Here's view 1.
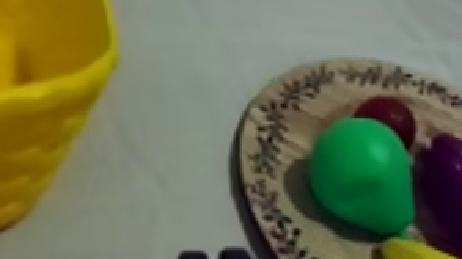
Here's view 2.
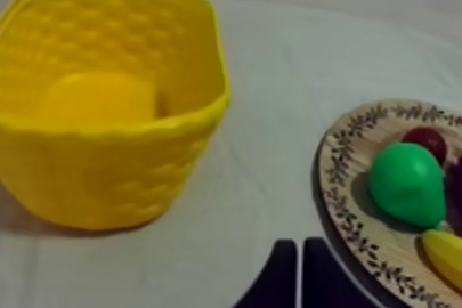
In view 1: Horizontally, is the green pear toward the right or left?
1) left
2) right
2) right

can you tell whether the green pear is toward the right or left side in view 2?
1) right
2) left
1) right

